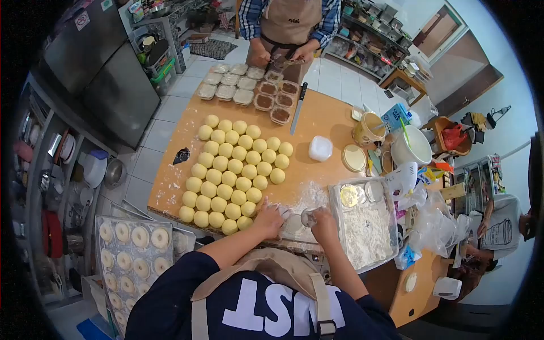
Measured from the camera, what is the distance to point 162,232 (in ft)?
1.530

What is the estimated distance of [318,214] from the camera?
0.475 meters

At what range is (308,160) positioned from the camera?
0.671m

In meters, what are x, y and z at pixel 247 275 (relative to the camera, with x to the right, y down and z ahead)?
(-0.044, 0.153, 0.236)

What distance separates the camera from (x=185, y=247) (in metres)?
0.493

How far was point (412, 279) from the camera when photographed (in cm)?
57.8

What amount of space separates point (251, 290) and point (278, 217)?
322 mm

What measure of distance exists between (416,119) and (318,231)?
0.738 meters

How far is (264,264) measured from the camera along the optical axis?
260mm

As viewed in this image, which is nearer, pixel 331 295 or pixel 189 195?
pixel 331 295

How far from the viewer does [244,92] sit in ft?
2.138

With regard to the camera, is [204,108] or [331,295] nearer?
[331,295]

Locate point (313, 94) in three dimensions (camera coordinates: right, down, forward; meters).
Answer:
(0.181, -0.396, 0.764)

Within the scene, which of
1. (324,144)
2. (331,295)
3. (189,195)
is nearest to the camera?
(331,295)

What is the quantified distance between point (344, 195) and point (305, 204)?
15.3 cm

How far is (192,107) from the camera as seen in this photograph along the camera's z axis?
63.6 cm

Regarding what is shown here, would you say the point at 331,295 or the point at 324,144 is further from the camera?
the point at 324,144

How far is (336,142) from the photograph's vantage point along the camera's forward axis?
0.717 m

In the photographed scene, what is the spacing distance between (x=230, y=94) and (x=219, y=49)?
162.3cm

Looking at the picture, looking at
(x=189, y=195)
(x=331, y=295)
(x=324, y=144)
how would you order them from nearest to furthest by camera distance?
(x=331, y=295) < (x=189, y=195) < (x=324, y=144)

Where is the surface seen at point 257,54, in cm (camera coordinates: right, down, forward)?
(-8.1, -54.8, 64.3)

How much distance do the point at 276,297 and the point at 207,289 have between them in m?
0.101

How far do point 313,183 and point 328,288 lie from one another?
0.450 metres
